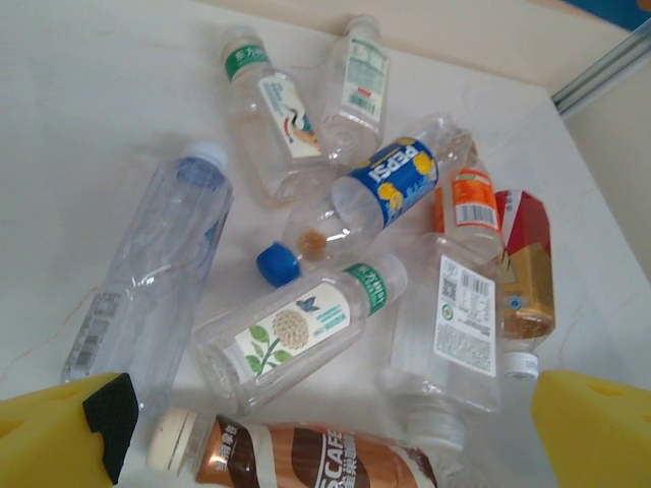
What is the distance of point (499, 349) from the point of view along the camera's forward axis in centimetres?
31.8

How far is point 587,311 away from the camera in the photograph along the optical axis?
0.479 metres

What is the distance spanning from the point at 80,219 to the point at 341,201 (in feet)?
0.586

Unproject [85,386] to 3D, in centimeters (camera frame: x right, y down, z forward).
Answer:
(-5.0, 3.0, 8.2)

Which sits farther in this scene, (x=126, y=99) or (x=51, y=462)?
(x=126, y=99)

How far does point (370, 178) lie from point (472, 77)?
38.4 centimetres

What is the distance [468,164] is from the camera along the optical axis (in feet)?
1.334

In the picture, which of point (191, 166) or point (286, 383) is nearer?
point (286, 383)

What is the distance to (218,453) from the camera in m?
0.209

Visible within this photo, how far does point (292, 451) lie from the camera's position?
216mm

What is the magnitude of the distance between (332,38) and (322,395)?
39.9 centimetres

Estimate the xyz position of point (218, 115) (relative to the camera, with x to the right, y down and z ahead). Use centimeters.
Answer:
(-9.5, -11.2, 35.0)

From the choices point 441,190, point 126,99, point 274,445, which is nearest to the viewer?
point 274,445

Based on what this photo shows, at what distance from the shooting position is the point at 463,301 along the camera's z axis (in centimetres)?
31.9

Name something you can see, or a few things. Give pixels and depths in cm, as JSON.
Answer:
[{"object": "red-and-gold bottle", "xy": [524, 264], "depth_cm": 35.7}, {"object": "small orange-labelled bottle", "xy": [468, 198], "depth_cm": 36.9}, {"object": "white barcode label", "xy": [463, 315], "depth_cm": 31.3}, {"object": "cream cap", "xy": [171, 441], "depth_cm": 20.8}, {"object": "pale blue cap", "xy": [208, 154], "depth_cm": 27.9}]

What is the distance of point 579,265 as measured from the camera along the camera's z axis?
0.512 metres

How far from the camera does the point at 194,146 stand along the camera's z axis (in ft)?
0.913
